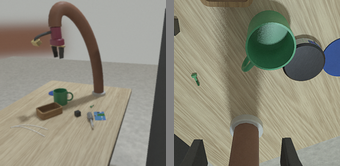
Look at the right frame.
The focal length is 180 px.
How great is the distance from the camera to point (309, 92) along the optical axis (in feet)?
1.448

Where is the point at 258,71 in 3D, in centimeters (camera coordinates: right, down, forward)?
(0.3, -2.7, 40.9)

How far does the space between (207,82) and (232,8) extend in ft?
0.590

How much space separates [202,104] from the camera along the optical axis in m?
0.465

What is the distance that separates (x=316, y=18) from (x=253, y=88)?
202 mm

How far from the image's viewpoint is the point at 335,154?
1.768 m

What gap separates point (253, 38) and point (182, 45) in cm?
14.8

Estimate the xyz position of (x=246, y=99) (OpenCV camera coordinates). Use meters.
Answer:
(-0.027, 0.042, 0.455)

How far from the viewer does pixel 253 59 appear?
314 millimetres

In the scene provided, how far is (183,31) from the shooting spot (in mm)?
362

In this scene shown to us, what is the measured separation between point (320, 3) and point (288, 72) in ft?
0.454

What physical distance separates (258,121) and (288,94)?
0.107 metres

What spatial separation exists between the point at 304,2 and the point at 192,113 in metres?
0.372

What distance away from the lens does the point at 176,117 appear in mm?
490

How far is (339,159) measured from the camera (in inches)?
71.52

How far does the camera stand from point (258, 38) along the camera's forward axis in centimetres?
36.3

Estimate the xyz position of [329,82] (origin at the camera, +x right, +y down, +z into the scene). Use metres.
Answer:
(0.168, -0.001, 0.424)

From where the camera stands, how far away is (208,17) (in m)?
0.347
